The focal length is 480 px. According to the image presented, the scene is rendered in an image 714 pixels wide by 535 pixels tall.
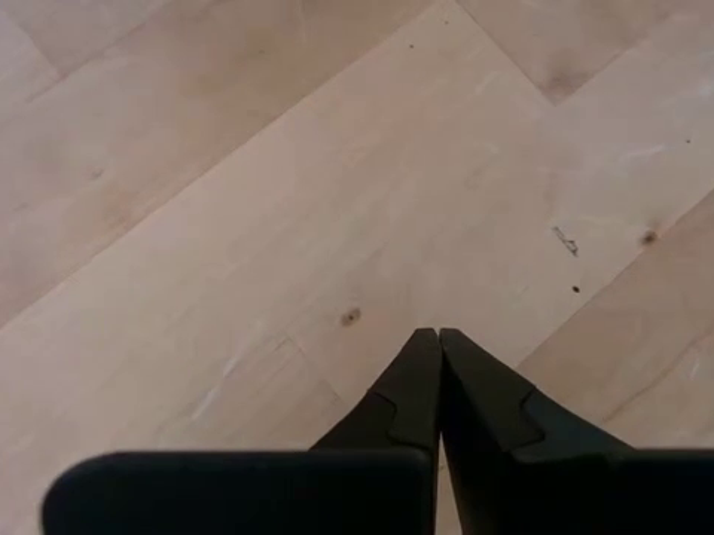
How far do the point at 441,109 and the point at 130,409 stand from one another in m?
0.116

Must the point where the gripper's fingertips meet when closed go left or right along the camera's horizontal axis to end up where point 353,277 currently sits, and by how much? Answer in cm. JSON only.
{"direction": "left", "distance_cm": 1.9}

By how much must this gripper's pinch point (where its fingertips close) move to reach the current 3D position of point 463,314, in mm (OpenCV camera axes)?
(10, -8, 18)

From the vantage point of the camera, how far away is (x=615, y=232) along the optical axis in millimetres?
128

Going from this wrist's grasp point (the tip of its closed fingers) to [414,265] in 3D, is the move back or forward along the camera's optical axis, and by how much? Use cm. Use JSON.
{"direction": "forward", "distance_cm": 2.1}

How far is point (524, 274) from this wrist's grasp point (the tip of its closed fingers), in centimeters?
3.8

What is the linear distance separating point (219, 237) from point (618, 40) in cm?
12.9

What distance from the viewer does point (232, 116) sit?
138 mm

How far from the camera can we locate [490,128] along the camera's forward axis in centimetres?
13.4

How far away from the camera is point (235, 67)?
0.140 metres

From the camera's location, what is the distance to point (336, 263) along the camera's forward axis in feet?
0.427

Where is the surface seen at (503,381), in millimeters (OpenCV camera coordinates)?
(24, 18, 76)

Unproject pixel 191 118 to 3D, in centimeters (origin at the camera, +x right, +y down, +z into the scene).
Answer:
(-4.6, -4.2, 13.8)

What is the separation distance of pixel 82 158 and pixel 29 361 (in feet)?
0.183

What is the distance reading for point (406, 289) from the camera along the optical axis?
128 millimetres

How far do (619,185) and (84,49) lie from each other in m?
0.157

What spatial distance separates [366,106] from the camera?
0.137 m

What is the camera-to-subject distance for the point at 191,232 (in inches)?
5.23

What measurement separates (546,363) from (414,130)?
0.074 metres

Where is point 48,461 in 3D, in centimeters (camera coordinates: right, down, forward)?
(-7.7, 4.9, 12.5)

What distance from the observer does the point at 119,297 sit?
0.131 metres

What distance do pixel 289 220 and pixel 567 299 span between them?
7.8 cm
